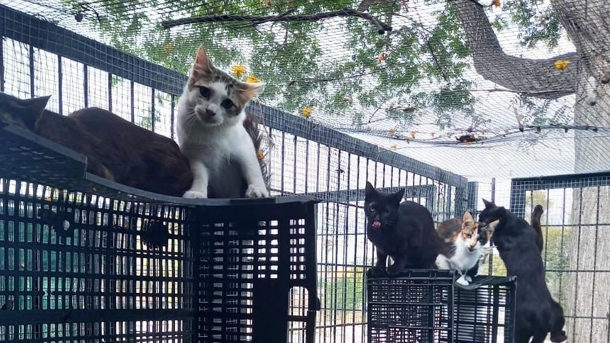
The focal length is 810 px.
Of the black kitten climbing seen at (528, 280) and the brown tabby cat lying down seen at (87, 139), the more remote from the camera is the black kitten climbing.
